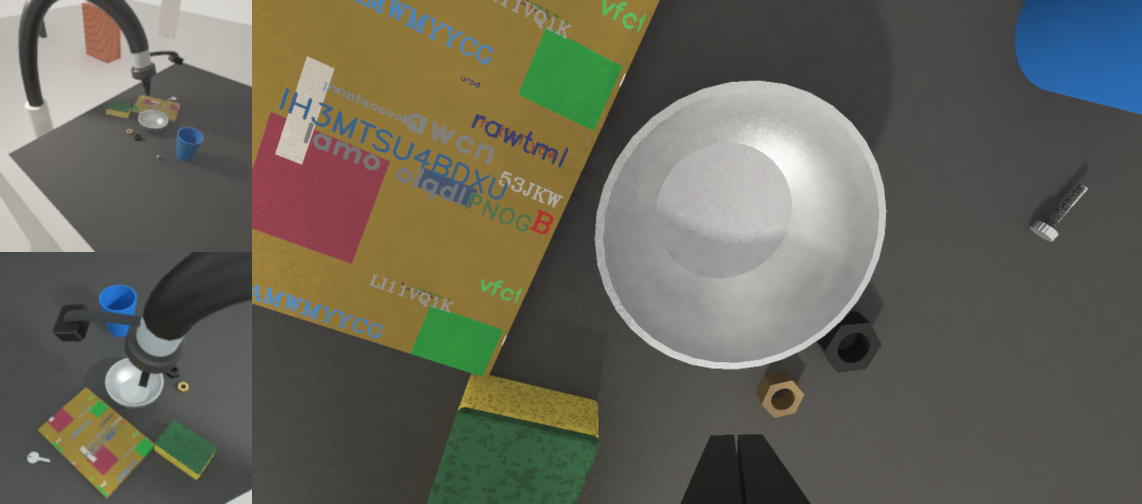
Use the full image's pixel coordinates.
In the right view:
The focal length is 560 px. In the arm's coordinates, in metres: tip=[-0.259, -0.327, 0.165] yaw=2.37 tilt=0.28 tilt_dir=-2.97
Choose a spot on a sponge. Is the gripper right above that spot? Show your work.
Sponge: pixel (516, 445)
Going straight down, the gripper lands at: (668, 270)
Error right in the picture ≈ -0.068 m
Error up in the picture ≈ -0.062 m
Picture right, in the arm's axes = (cos(yaw), sin(yaw)) = (cos(2.37), sin(2.37)) = (-0.717, 0.697)
Picture up, in the arm's axes = (-sin(yaw), cos(yaw)) = (-0.697, -0.717)
Move = error right × picture right + error up × picture up = -0.068 × (-0.717, 0.697) + (-0.062) × (-0.697, -0.717) = (0.092, -0.003) m
New position = tip + move = (-0.259, -0.327) + (0.092, -0.003) = (-0.167, -0.330) m
Length of the move = √(0.092² + (-0.003)²) = 0.092 m
Lined up (within 0.02 m)? 0.092 ≥ 0.02, so no
